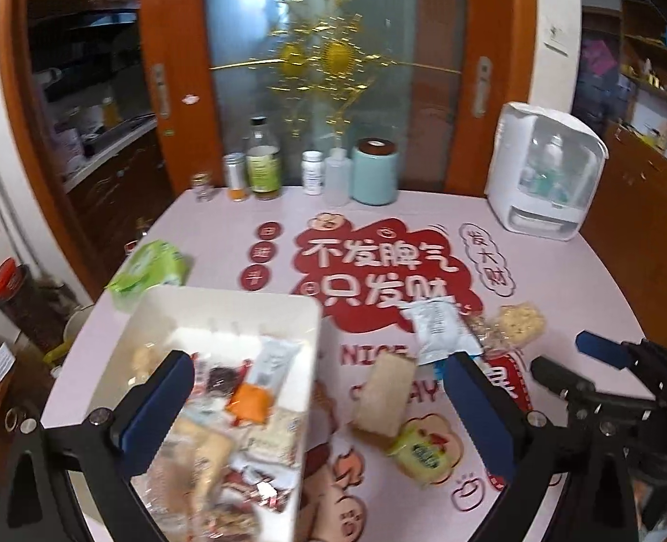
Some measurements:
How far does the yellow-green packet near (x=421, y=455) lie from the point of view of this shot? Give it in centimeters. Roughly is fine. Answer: I'd estimate 27 cm.
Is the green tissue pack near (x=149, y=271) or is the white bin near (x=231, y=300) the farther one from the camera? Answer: the green tissue pack
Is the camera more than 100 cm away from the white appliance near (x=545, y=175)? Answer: no
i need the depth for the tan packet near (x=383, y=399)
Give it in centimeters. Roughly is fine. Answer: 33 cm or so.
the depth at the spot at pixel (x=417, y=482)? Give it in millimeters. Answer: It's roughly 260 mm from the lens.
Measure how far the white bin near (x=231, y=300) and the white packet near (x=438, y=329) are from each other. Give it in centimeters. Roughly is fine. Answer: It's about 27 cm.
